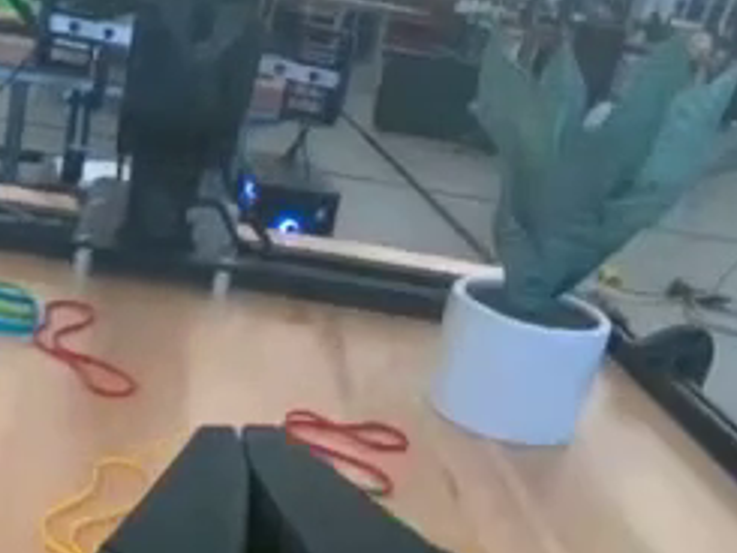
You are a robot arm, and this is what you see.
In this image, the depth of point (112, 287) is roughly 28 inches.
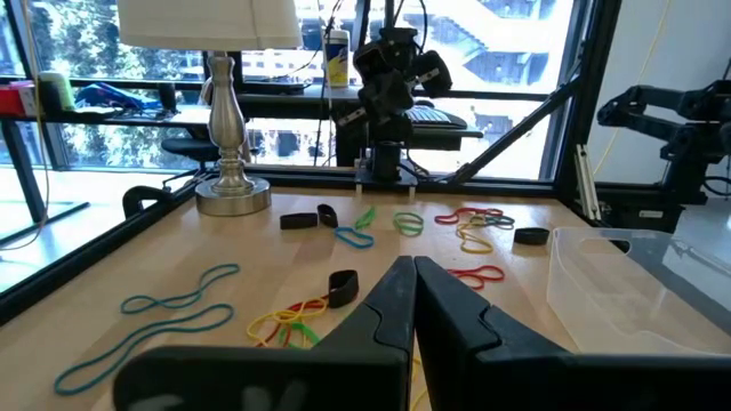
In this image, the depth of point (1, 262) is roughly 86 inches.
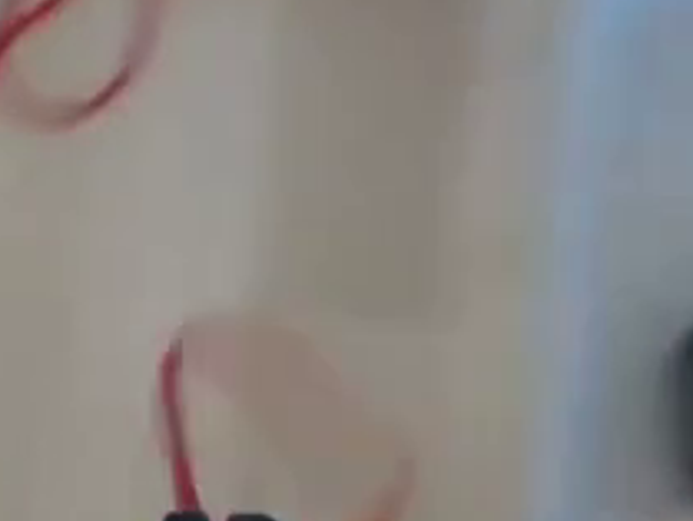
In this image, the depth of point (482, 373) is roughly 10 inches.
